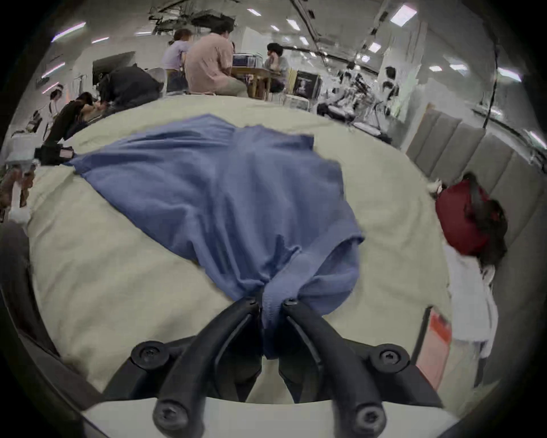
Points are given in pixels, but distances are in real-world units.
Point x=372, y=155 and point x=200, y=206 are 50.2 cm apart.
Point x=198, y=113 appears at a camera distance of 42.7 cm.
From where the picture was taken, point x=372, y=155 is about 42.1 cm away.
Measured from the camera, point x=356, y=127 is 214.8 cm away.
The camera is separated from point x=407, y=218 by 22.9 cm.
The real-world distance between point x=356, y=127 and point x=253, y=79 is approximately 175.2 cm.
